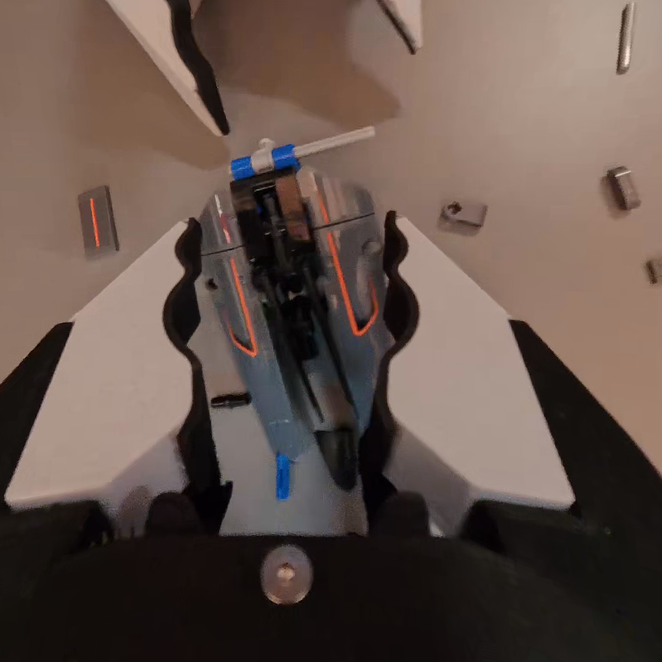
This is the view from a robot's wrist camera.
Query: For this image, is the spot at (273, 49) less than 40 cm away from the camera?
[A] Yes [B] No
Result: [A] Yes
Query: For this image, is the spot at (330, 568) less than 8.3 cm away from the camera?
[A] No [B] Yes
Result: [B] Yes
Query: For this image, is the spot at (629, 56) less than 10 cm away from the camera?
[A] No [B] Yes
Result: [A] No
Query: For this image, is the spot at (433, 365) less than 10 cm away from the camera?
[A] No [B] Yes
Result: [B] Yes
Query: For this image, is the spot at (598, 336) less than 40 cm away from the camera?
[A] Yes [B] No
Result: [A] Yes
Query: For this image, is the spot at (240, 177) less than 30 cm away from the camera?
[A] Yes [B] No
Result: [A] Yes
